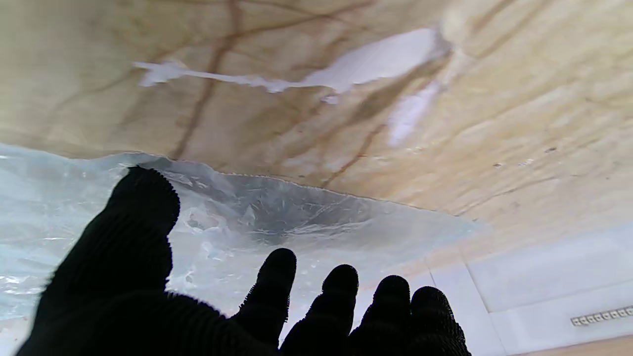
Prompt: I'd like to know which is nearer the camera: pixel 50,59 or pixel 584,276.
Response: pixel 50,59

Prompt: Which of the two, pixel 34,200 or pixel 38,113, is further from the camera?
Response: pixel 34,200

Prompt: please estimate depth for pixel 542,82
In centimeters, please. Write numbers in words.
Response: ten centimetres

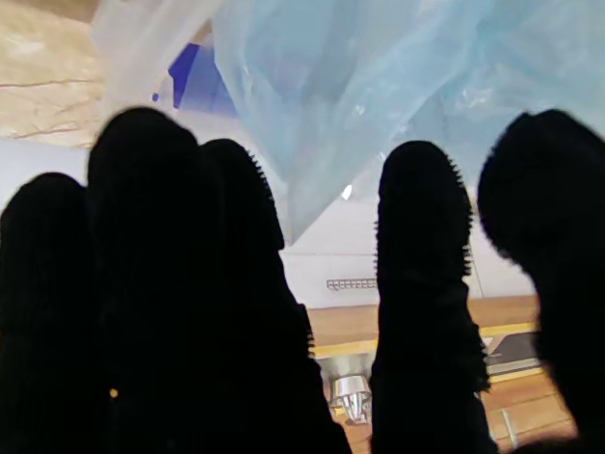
Prompt: I'd like to know which is nearer the camera: pixel 312,304 or pixel 121,277.
Response: pixel 121,277

Prompt: Which of the two, pixel 52,3 or pixel 478,303, is further from the camera?
Response: pixel 478,303

Prompt: please estimate depth for pixel 3,40
In centimeters, please. Write numbers in words.
Response: twenty-two centimetres

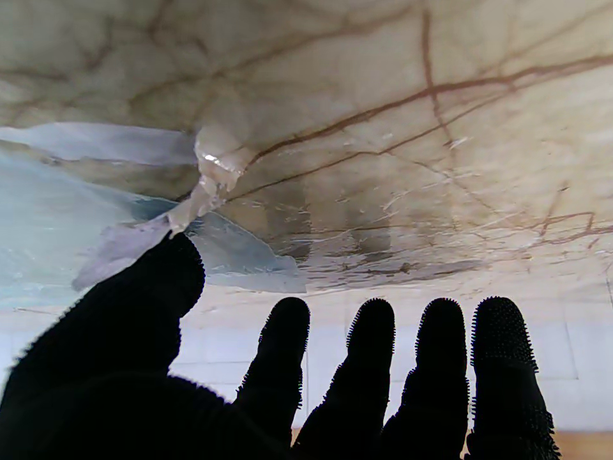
Prompt: I'd like to know which is nearer the camera: the marble tabletop near 442,127 or pixel 224,368.
Response: the marble tabletop near 442,127

Prompt: Which of the two, pixel 290,213 or pixel 569,124, is further from the camera?
Response: pixel 290,213

Prompt: please estimate depth for pixel 20,142
In centimeters, please. Write numbers in words.
Response: seven centimetres

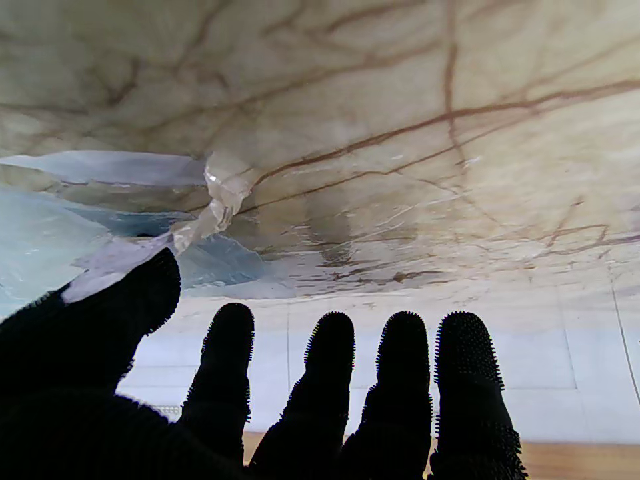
Prompt: I'd like to know which is nearer the camera: pixel 135,397 or pixel 605,211.
Response: pixel 605,211

Prompt: Which of the two, pixel 394,165 or pixel 269,237, is further from the camera?
Response: pixel 269,237

Prompt: please estimate depth for pixel 362,137
In centimeters, please. Write numbers in words.
Response: six centimetres

